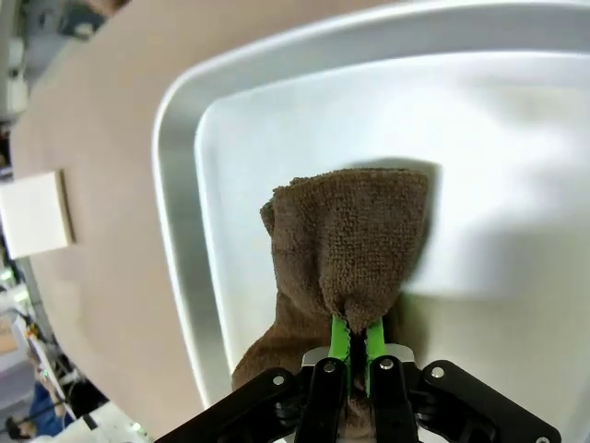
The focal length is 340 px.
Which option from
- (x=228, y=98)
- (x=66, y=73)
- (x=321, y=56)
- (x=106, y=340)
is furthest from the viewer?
(x=106, y=340)

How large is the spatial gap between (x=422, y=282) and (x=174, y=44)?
0.221m

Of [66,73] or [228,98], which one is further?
[66,73]

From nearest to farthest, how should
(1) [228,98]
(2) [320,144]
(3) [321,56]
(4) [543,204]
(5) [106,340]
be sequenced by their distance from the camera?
(4) [543,204] < (3) [321,56] < (2) [320,144] < (1) [228,98] < (5) [106,340]

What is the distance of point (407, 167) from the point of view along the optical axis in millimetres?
142

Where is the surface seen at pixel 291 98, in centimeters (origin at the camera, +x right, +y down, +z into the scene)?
(0.1, -6.9, 16.5)

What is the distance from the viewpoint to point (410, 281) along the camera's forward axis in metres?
0.154

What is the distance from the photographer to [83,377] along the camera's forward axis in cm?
182.8

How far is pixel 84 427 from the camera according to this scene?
61.8 cm

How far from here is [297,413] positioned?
0.096 metres

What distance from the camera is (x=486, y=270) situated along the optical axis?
5.17 inches

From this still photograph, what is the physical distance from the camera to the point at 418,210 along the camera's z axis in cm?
12.6

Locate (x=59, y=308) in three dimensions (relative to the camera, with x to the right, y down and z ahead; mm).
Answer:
(-492, 164, 588)

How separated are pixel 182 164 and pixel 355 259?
13.9cm

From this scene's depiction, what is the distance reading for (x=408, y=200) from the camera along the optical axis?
0.411 ft

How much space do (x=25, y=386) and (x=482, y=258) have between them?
5.472 meters

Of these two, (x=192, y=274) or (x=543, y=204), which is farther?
(x=192, y=274)

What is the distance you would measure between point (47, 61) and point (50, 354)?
2.383 meters

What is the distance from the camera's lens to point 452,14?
0.100 meters

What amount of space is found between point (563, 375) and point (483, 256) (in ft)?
0.261

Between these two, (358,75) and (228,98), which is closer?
(358,75)

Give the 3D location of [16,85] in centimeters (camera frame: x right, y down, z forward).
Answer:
(-287.9, -153.6, 242.7)

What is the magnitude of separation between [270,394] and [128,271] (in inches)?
10.88
